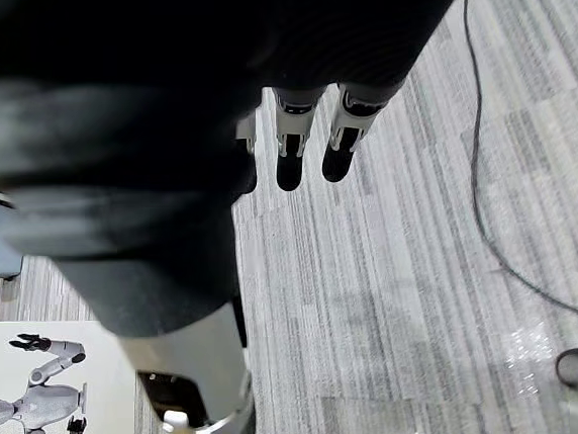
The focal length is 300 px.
Is point (x=277, y=376) or point (x=547, y=364) the nearer one?
A: point (x=277, y=376)
B: point (x=547, y=364)
Answer:
B
Quick one: point (x=454, y=194) nearer the lens than point (x=298, y=343)?
A: No
B: Yes
Answer:
B
How far is point (x=168, y=327) from where the picture was taken?
A: 0.119 m
B: 0.059 m
Answer:
B
i need the depth for point (x=296, y=297)
A: 0.353 m
B: 1.372 m
C: 0.179 m
D: 0.696 m
Answer:
D
I'd like the distance from the camera to point (x=304, y=266).
A: 1.037 m
B: 0.700 m
Answer:
B
